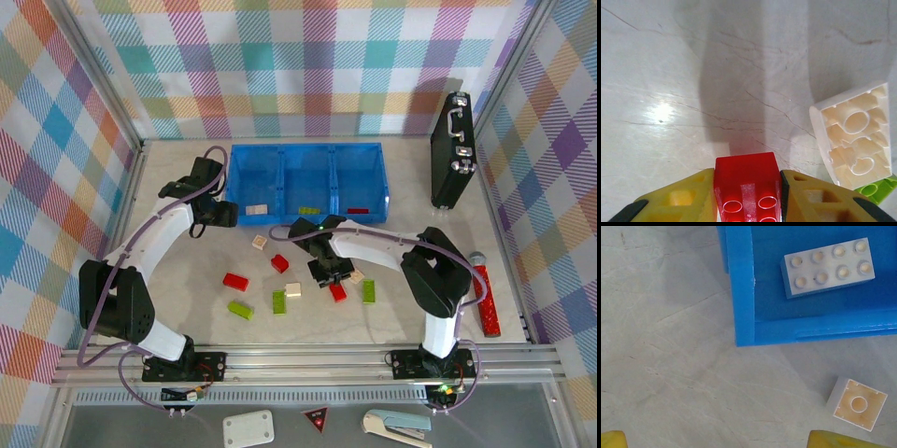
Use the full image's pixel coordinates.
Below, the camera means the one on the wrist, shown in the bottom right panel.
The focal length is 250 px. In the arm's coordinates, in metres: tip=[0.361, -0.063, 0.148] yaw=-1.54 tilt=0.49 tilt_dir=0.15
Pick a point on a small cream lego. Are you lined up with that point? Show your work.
Small cream lego: pixel (857, 403)
Going straight down, the gripper lands at: (724, 394)
Gap right in the image ≈ 0.104 m
Gap up in the image ≈ -0.003 m
Image right, in the arm's axes = (cos(yaw), sin(yaw)) = (cos(-1.54), sin(-1.54)) = (0.031, -1.000)
Image up, in the arm's axes = (-sin(yaw), cos(yaw)) = (1.000, 0.031)
Move = gap right * image right + gap up * image up = 0.104 * (0.031, -1.000) + (-0.003) * (1.000, 0.031) = (0.000, -0.104) m
Target = tip + move = (0.361, -0.063) + (0.000, -0.104) = (0.361, -0.167) m
Distance to move = sqrt(0.000^2 + (-0.104)^2) = 0.104 m
Lined up (within 0.02 m)? 0.104 >= 0.02, so no
